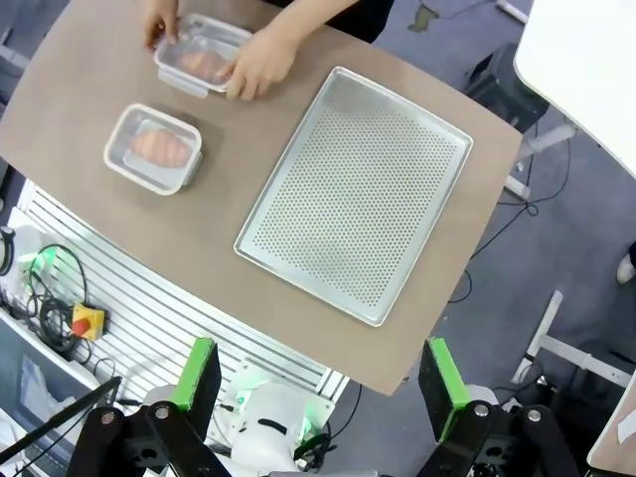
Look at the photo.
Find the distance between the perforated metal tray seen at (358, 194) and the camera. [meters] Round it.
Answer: 0.65
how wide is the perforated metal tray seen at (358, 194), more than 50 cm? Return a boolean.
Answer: false
